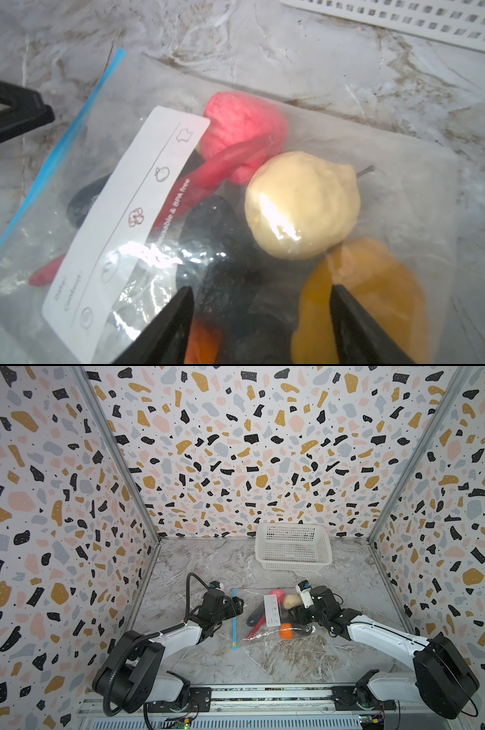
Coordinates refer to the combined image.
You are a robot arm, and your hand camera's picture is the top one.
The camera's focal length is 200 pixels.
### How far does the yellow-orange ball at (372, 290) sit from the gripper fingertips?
about 5.6 centimeters

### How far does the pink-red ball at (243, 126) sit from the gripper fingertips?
about 9.3 centimeters

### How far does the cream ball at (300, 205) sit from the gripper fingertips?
about 4.6 centimeters

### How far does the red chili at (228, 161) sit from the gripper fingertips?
about 7.0 centimeters

